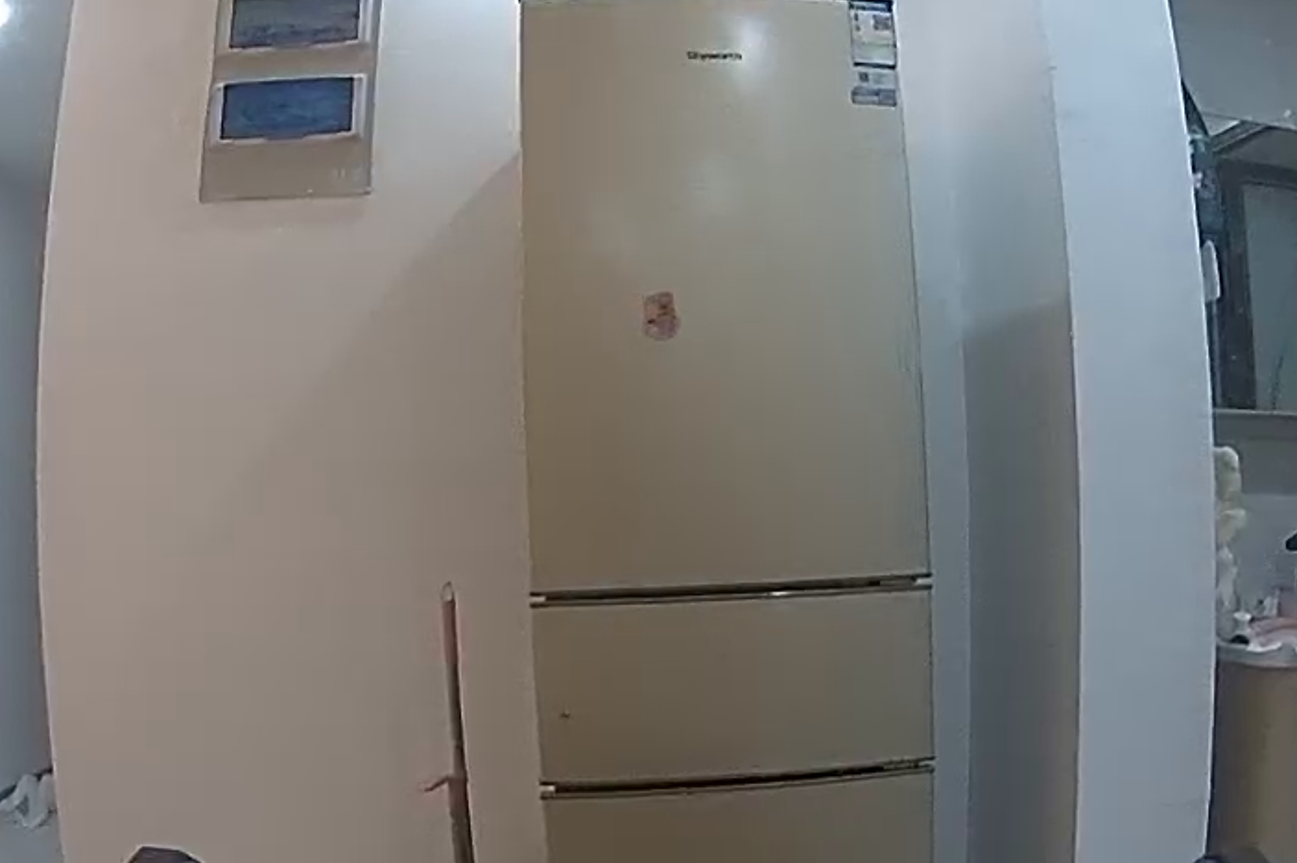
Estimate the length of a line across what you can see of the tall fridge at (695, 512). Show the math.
Physical span: about 50.8 cm
Edge pixels: (531, 519), (924, 504)
Span in the image = sqrt((924 - 531)^2 + (519 - 504)^2) = 393 px
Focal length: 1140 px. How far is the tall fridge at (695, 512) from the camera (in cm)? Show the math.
Distance from the camera = focal length * physical span / span in the image = 1140 * 50.8 / 393 = 147.4 cm
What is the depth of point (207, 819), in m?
1.82
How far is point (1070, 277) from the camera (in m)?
1.57
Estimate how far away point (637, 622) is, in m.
1.43
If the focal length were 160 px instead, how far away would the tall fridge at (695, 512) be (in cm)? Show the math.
Distance from the camera = focal length * physical span / span in the image = 160 * 50.8 / 393 = 20.7 cm
